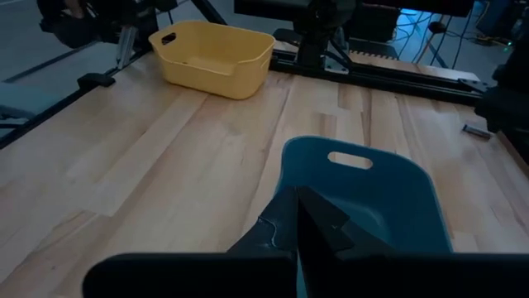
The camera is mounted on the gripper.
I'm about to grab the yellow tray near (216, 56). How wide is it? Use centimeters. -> 20.1
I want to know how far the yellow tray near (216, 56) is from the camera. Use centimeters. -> 55.7
